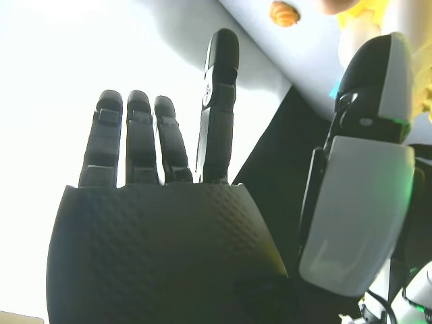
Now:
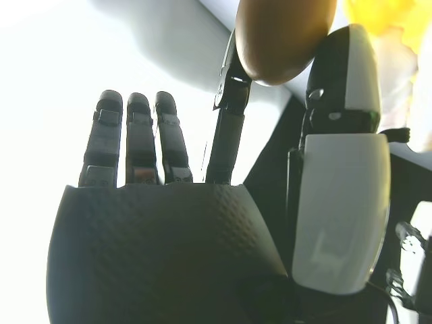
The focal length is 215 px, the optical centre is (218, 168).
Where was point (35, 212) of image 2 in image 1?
[60, 175]
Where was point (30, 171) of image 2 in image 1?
[59, 137]
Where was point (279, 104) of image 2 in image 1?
[279, 94]
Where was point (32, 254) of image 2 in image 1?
[54, 214]
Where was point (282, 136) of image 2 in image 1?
[281, 124]
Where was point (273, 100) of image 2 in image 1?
[273, 89]
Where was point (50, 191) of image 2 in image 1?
[74, 156]
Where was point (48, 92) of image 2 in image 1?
[81, 67]
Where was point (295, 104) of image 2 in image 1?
[294, 95]
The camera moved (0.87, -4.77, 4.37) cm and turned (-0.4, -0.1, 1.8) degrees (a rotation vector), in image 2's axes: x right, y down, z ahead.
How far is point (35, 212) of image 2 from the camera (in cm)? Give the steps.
Same point in image 1: (60, 175)
Lens distortion: too large to triangulate
Depth by eye ≈ 30.6 cm
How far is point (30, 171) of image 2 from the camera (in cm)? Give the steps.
Same point in image 1: (59, 137)
Lens distortion: too large to triangulate
Depth by eye ≈ 28.2 cm
